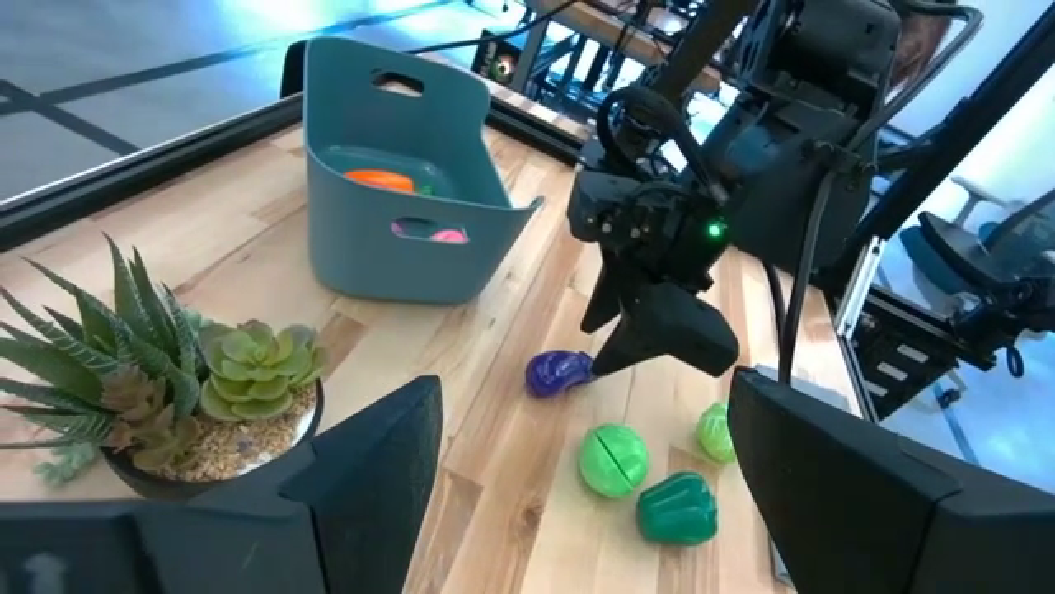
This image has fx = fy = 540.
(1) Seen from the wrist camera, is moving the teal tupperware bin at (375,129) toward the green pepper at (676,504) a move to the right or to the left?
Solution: Right.
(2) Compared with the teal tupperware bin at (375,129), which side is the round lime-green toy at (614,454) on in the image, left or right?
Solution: Right.
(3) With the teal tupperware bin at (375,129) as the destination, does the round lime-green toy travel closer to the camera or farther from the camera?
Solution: Farther.
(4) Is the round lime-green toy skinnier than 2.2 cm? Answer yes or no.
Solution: No.
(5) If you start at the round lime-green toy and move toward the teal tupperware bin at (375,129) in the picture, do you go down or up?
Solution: Up.
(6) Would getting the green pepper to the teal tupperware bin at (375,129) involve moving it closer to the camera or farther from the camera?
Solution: Farther.
